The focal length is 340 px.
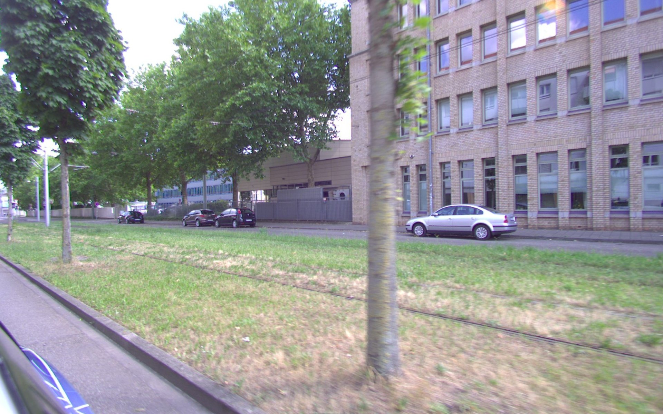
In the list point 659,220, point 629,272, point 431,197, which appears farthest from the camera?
point 431,197

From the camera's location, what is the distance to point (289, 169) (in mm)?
32433

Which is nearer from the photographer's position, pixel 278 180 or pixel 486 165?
pixel 486 165

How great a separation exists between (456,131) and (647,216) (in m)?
8.78

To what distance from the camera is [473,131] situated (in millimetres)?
18246

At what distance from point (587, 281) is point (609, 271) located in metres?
1.34

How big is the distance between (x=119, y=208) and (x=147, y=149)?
1432 inches

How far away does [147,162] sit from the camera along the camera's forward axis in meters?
42.3

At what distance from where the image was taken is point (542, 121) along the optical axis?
16.2m

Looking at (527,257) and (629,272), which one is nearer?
(629,272)

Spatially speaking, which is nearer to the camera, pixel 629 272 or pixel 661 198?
pixel 629 272

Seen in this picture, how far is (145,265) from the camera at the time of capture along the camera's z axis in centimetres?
892

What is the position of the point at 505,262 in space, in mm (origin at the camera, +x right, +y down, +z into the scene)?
(4217, 1283, 8109)

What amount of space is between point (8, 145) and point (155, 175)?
36294 mm

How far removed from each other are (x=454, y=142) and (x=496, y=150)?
2224 millimetres

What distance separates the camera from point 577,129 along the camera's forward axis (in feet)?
50.2

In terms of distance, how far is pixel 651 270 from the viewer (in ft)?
22.2

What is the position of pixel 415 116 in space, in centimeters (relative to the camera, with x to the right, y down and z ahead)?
(57, -56, 223)

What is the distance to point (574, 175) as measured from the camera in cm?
1573

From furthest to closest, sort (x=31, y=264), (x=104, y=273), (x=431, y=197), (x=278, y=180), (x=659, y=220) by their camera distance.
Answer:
(x=278, y=180) → (x=431, y=197) → (x=659, y=220) → (x=31, y=264) → (x=104, y=273)

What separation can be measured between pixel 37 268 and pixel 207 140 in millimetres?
15216

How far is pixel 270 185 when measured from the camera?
1347 inches

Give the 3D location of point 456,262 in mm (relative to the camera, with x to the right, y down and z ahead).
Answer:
(3124, 1313, 8252)
